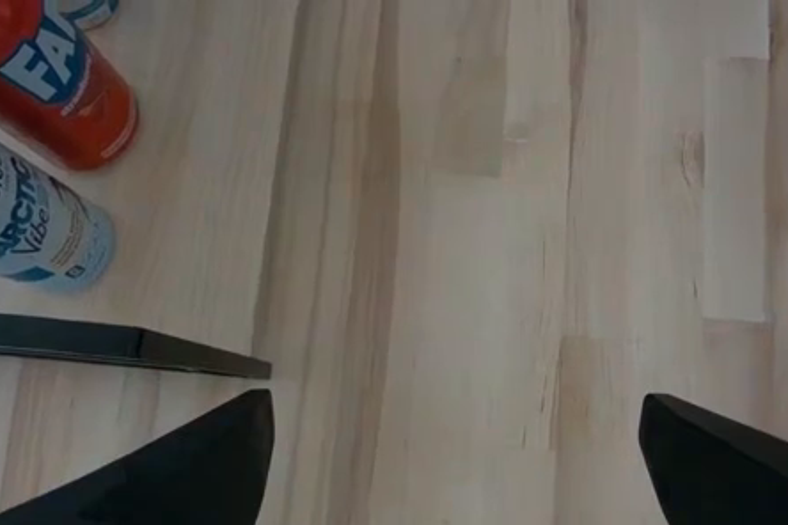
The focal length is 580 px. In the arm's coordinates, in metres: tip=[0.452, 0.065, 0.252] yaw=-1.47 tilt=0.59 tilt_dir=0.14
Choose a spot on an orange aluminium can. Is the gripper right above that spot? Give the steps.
Orange aluminium can: at (0, 50)
Spot straight below the gripper: (450, 452)
Offset right in the picture ≈ -0.191 m
Offset up in the picture ≈ 0.163 m
Picture right, in the arm's axes = (cos(yaw), sin(yaw)) = (cos(-1.47), sin(-1.47)) = (0.101, -0.995)
Picture up, in the arm's axes = (-sin(yaw), cos(yaw)) = (0.995, 0.101)
Move = offset right × picture right + offset up × picture up = -0.191 × (0.101, -0.995) + 0.163 × (0.995, 0.101) = (0.143, 0.207) m
Goal = tip + move = (0.452, 0.065) + (0.143, 0.207) = (0.595, 0.272) m
Length of the move = √(0.143² + 0.207²) = 0.252 m
Lined up (within 0.02 m)? 0.252 ≥ 0.02, so no
